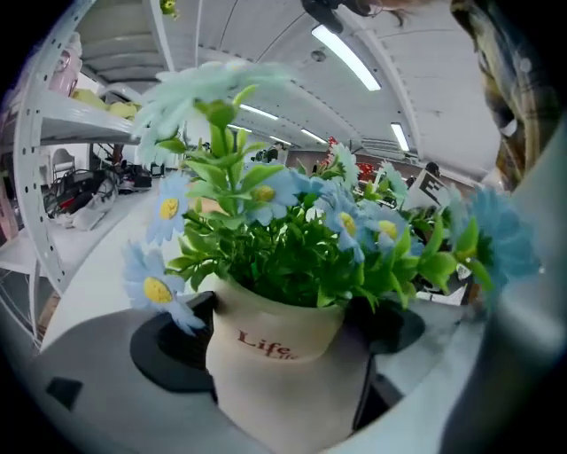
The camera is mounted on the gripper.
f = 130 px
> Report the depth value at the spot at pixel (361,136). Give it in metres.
Close to 3.511 metres.
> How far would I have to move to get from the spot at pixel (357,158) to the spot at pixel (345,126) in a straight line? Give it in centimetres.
Around 148.0 centimetres, point to point.
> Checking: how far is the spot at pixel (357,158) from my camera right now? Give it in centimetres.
The spot at pixel (357,158) sits about 427.6 centimetres away.
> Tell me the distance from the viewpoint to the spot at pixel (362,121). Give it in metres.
I'd say 2.744 metres.
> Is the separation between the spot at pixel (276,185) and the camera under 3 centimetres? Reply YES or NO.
NO.
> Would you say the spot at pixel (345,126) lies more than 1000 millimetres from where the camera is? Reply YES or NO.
YES.
